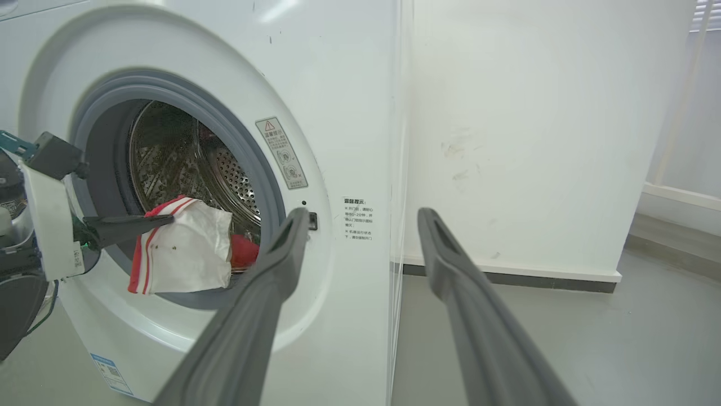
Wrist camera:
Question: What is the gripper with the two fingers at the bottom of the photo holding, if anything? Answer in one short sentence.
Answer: It is not holding anything.

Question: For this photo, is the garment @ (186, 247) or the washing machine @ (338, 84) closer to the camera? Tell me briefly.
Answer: Should be the washing machine.

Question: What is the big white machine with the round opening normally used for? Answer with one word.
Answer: Washing

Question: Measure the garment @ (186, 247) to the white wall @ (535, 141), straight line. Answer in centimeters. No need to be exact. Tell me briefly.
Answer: Straight line: 87 centimetres.

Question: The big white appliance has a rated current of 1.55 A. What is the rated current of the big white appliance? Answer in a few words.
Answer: 1.55 A

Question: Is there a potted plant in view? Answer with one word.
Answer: No

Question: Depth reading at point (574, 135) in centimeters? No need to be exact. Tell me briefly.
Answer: Somewhere near 75 centimetres.

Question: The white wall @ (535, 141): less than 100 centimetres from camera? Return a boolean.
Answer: True

